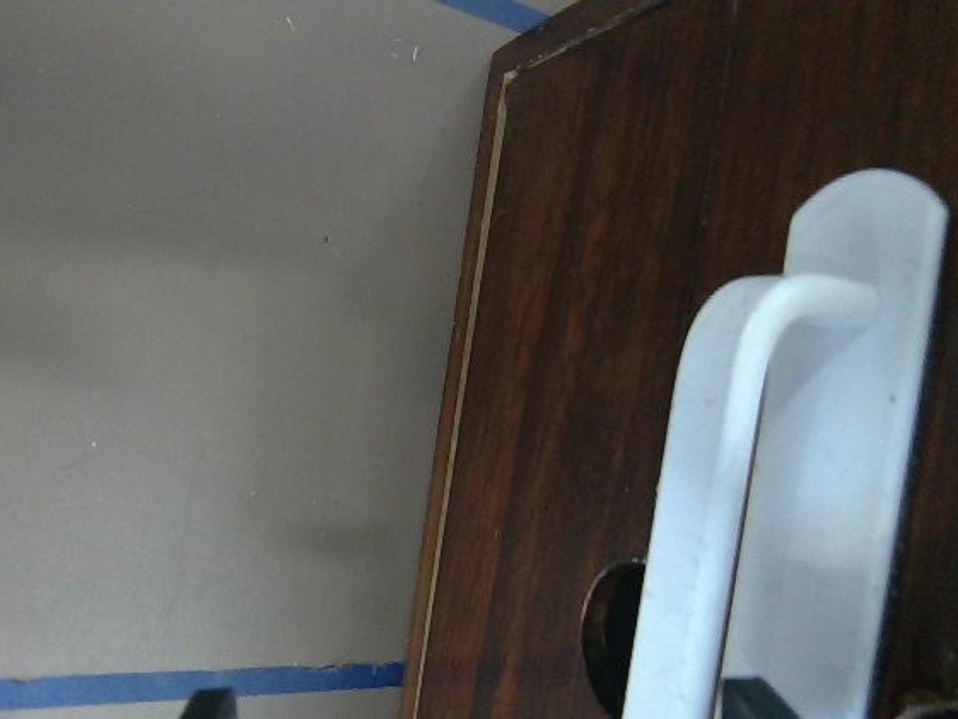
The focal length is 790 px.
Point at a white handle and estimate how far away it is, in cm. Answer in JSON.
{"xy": [852, 291], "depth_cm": 13.3}
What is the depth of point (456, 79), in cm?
27.8
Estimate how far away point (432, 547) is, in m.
0.29
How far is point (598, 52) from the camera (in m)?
0.23
